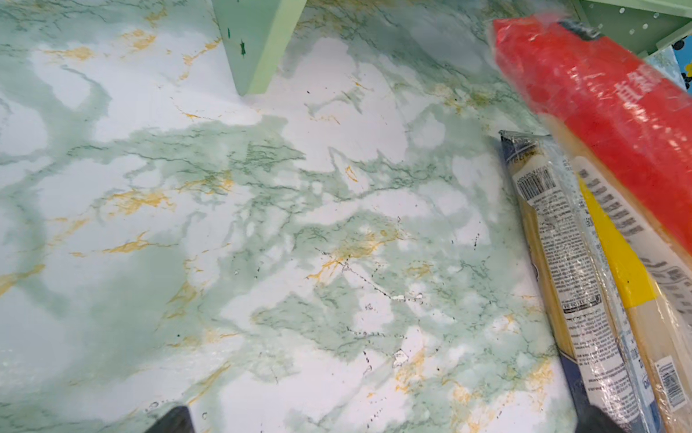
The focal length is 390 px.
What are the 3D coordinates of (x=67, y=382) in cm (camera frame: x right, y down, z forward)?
(-12.1, 6.8, 18.3)

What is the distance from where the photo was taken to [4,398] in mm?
173

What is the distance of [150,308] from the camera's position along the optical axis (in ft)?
0.67

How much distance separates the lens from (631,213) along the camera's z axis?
0.575 ft

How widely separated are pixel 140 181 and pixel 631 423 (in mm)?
380

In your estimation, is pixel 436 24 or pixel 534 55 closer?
pixel 534 55

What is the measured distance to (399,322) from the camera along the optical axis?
0.26 meters

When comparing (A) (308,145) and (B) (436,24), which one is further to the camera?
(B) (436,24)

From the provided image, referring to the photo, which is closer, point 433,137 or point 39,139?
point 39,139

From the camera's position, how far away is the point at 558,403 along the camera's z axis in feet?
1.00

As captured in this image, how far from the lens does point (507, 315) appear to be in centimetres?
30.6

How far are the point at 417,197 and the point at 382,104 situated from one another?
75mm

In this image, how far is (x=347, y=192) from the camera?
0.27 metres

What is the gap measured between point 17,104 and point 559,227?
36.6 centimetres

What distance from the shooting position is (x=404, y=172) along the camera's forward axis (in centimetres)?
29.9

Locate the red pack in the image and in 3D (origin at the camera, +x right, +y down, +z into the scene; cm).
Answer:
(645, 162), at (13.8, -2.3, 16.8)

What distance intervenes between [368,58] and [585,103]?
177mm

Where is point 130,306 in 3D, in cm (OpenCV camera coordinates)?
(-10.3, 4.0, 20.0)
